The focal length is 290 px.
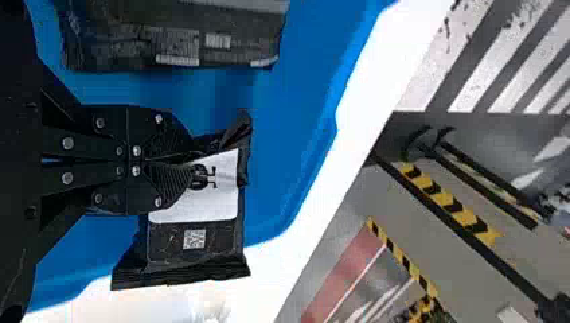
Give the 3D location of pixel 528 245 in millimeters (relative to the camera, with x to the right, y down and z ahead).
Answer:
(1598, 560, 1890)

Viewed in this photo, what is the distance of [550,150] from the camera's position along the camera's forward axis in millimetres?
5402

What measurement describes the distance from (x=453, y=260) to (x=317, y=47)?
2.367 meters

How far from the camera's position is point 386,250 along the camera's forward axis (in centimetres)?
365.7

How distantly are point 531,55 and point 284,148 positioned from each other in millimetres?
3014

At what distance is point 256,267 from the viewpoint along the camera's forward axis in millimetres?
451

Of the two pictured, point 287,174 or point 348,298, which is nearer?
point 287,174

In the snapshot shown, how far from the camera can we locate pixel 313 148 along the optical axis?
22.1 centimetres

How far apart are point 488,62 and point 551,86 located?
178.4cm

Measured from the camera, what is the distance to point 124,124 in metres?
0.142

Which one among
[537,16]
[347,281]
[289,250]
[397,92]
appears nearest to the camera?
[397,92]

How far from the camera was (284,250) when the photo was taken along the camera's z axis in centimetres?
46.3

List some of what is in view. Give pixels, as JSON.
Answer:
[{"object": "black packet", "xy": [195, 242]}]

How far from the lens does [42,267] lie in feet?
0.569

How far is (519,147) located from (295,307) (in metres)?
3.779

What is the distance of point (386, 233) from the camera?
8.277ft

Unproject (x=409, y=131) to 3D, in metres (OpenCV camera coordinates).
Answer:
(0.895, -0.211, 2.094)

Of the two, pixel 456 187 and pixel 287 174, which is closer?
pixel 287 174
